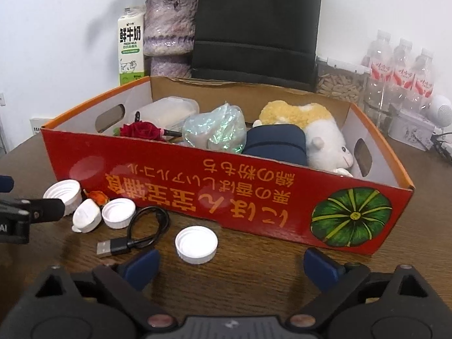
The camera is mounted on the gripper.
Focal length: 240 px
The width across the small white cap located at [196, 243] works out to 3.0 cm.
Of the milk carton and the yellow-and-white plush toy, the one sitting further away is the milk carton.
